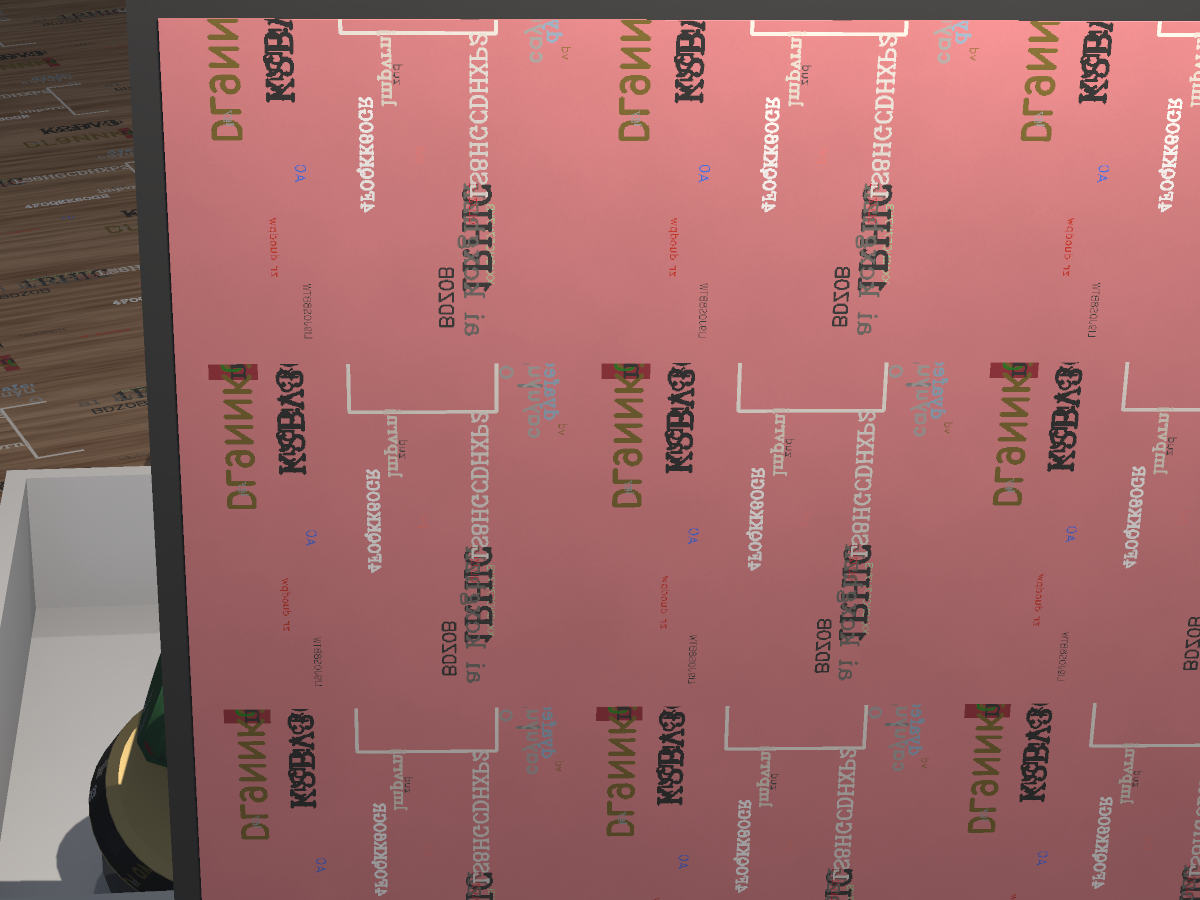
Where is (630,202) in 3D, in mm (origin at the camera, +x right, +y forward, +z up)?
(9, 850, 73)

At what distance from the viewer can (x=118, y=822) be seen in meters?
1.159

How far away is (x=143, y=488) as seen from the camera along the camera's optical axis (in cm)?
142.9

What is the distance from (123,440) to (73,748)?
0.357 meters

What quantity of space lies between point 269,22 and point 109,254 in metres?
1.129

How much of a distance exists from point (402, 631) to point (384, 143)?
0.525 feet

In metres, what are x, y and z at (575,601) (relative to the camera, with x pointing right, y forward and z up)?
(-0.008, 0.903, -0.047)

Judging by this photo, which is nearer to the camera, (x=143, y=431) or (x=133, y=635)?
(x=133, y=635)

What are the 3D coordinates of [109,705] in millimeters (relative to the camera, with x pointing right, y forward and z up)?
(-231, 1360, -120)

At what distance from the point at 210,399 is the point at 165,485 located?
32 millimetres

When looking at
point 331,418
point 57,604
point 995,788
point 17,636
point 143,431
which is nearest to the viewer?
point 331,418

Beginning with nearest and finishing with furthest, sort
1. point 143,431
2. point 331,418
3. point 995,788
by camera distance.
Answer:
point 331,418, point 995,788, point 143,431

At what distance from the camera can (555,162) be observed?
0.844 meters

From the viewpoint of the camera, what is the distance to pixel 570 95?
32.90 inches

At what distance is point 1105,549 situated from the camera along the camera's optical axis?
90.3 centimetres

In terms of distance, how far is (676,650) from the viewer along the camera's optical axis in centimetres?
91.1

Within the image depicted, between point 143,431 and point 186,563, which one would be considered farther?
point 143,431

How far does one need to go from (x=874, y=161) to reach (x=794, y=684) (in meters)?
0.175

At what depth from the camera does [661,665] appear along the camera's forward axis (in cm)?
91.3

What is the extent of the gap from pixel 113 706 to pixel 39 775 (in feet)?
0.224

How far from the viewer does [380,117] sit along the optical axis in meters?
0.836

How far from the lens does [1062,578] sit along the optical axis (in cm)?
90.6
